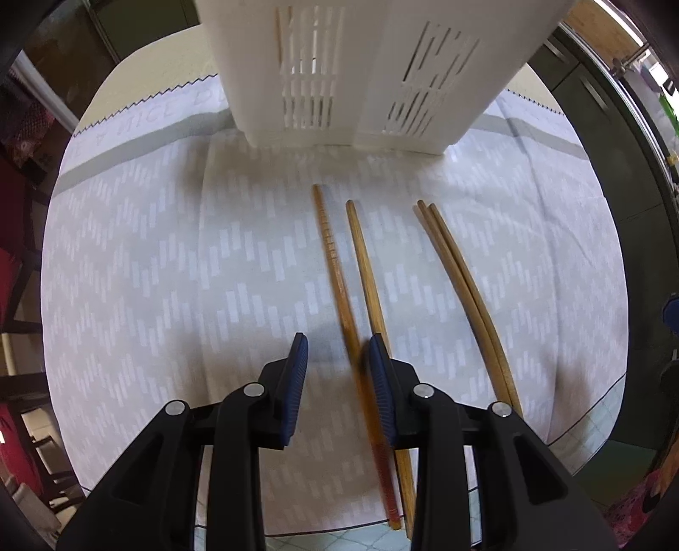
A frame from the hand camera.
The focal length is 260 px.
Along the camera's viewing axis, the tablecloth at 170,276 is 127 mm out.
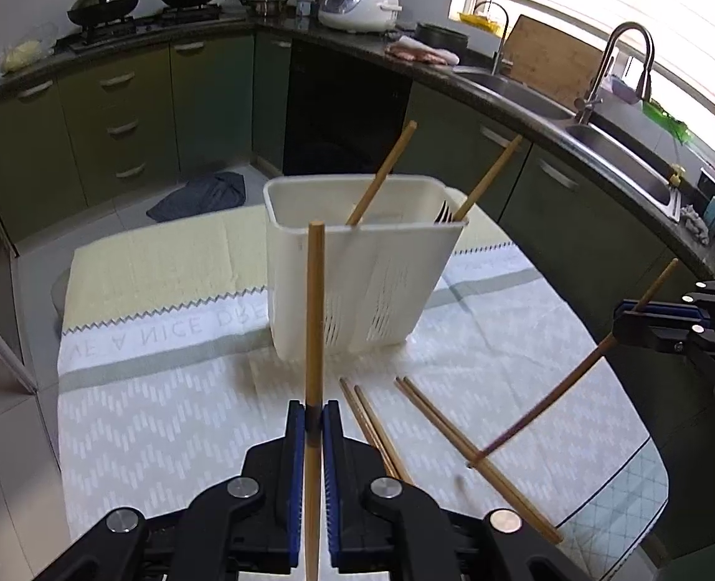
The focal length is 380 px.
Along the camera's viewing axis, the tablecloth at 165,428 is 277 mm out.
